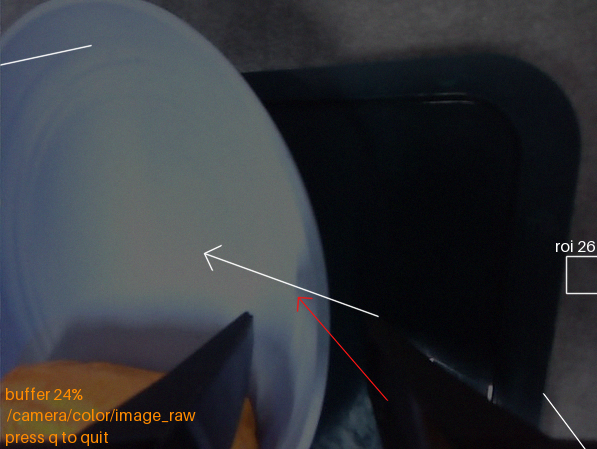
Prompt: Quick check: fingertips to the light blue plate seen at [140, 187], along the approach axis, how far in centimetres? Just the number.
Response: 6.3

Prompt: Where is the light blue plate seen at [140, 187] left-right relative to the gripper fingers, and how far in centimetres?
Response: 6.8 left

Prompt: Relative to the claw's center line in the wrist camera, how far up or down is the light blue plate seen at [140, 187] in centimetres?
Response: 2.3 up

